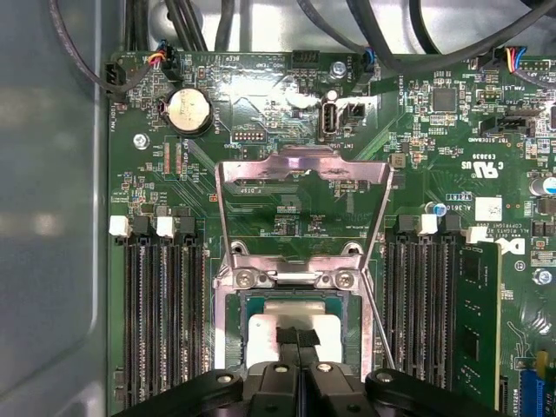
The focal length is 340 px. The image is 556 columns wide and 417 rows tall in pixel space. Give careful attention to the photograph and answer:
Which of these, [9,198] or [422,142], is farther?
[422,142]

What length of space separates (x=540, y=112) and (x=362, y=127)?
0.086 m

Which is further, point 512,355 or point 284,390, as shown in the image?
point 512,355

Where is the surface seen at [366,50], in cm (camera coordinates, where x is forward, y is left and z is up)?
(14.3, -3.7, 6.8)

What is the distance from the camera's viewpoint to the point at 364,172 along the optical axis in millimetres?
118

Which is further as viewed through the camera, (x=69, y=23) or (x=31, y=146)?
(x=69, y=23)

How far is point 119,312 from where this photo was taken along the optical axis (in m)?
0.165

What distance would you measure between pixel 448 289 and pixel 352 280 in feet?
0.154

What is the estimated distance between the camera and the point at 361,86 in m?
0.167

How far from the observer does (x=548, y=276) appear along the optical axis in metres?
0.166

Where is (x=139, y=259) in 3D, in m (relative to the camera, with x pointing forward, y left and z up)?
(0.163, 0.066, -0.022)

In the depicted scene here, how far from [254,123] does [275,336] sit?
0.100 metres

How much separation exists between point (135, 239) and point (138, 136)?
0.050m

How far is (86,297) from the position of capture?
153mm

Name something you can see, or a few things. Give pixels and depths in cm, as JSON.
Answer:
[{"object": "socket", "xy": [261, 279], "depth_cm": 16.2}]

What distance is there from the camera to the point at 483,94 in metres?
0.167

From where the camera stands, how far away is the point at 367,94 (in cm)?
16.7

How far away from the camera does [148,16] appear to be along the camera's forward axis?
182mm
